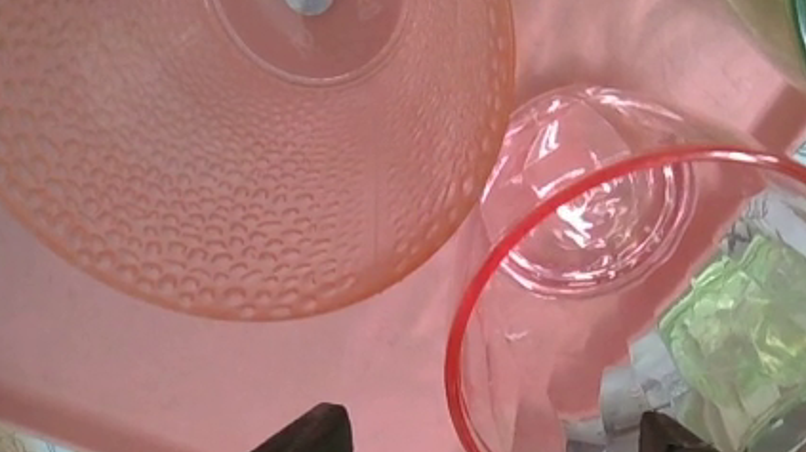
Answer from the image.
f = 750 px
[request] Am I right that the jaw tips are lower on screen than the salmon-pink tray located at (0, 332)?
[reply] Yes.
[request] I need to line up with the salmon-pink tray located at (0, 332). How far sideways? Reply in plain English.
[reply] Best guess: 14.8 cm left.
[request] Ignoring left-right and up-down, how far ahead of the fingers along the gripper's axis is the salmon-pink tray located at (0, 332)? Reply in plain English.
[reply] Around 5.9 cm forward.
